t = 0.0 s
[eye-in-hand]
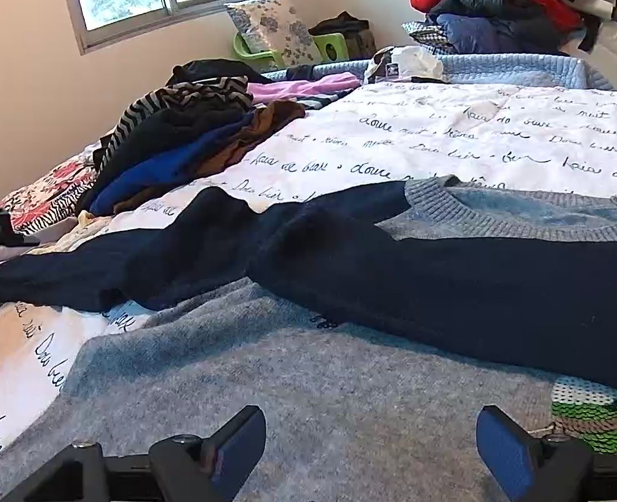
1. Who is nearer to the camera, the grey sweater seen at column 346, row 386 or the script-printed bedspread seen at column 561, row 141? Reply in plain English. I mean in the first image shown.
The grey sweater is nearer.
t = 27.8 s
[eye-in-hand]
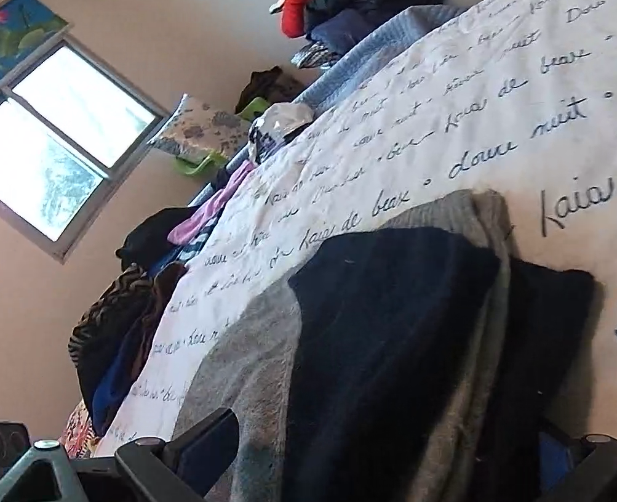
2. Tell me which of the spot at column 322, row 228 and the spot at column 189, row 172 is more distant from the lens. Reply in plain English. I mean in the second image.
Looks like the spot at column 189, row 172.
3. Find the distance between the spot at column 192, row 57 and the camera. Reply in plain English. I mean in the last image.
Close to 2884 millimeters.
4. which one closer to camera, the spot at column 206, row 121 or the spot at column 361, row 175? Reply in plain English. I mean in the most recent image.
It's the spot at column 361, row 175.
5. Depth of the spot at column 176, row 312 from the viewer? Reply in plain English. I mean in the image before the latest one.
Around 303 millimeters.
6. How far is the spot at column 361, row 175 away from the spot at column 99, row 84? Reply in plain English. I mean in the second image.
I get 2688 millimeters.
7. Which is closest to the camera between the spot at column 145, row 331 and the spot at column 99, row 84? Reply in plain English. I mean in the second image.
The spot at column 145, row 331, by the look of it.
